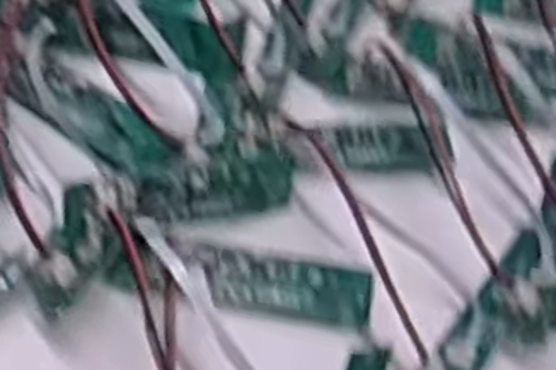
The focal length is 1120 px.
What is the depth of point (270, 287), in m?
0.363
